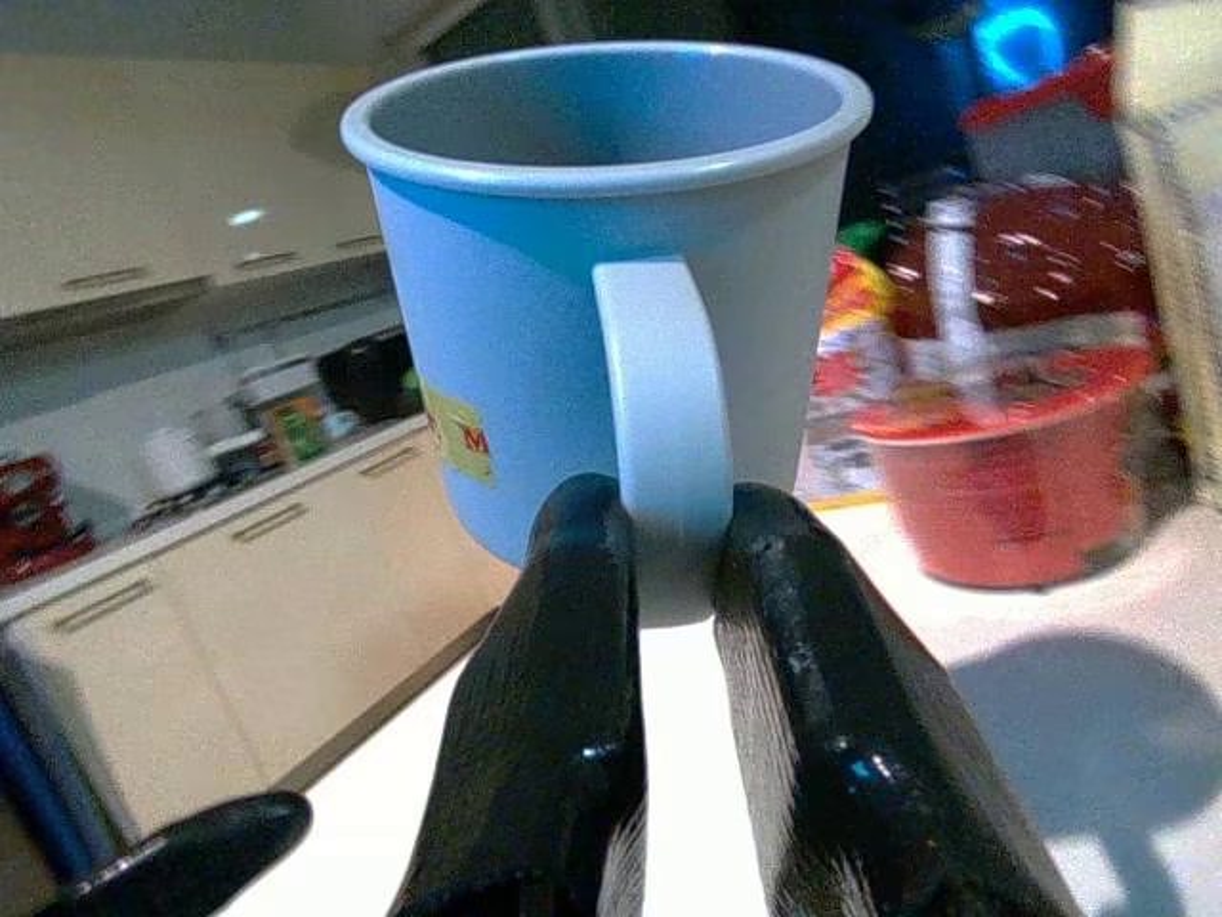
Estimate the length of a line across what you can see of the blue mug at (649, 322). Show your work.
Real span ≈ 7.5 cm
Edge pixels: (391, 268), (812, 356)
Apparent span = √((812 - 391)² + (356 - 268)²) = 430 px
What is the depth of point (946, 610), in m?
0.36
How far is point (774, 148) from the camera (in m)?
0.10
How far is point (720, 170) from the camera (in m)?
0.10
